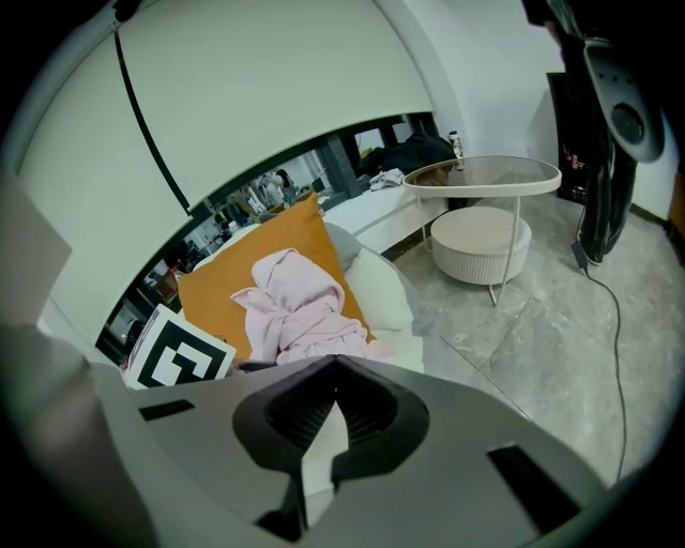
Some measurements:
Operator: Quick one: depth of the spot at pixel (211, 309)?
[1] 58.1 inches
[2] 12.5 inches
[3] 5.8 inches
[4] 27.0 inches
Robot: 2
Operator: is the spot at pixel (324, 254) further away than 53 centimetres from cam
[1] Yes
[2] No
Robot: 2
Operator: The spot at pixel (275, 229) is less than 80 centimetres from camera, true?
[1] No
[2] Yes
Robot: 2
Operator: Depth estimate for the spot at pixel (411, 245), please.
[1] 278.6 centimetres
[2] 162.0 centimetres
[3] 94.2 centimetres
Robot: 3
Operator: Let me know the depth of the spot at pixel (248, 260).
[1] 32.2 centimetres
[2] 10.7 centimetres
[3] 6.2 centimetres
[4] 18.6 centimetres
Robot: 1
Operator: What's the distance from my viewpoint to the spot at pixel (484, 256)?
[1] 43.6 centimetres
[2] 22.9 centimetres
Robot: 1
